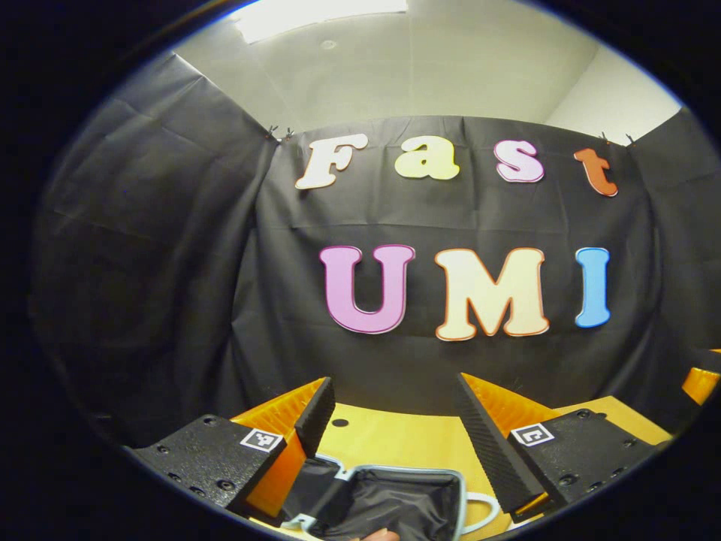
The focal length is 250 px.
hey which is further back, the spot at 487,132 or the spot at 565,233 Answer: spot at 487,132
Guess how far the spot at 248,167 is from the lens. (in mm) Roughly is fine. Digits only. Answer: 903
Camera distance of the spot at 354,229 in mm? Roughly is fine. Digits only. Answer: 771
What's the distance between the spot at 487,132 and the spot at 354,229 in mm? Roughly is fine. Digits only. Answer: 672
How far away from the viewer does the spot at 515,150 sit in mm? Roughly is fine. Digits only. Answer: 642
What distance separates the spot at 544,271 from the camera in mm? Roughly is fine. Digits only. Answer: 572
Give me the range from the camera to the spot at 498,185. (in mm) Roughly is fine. Digits only. Answer: 650
distance the spot at 515,150 and the spot at 498,185
(in mm) Roughly is fine. Digits only. Answer: 215
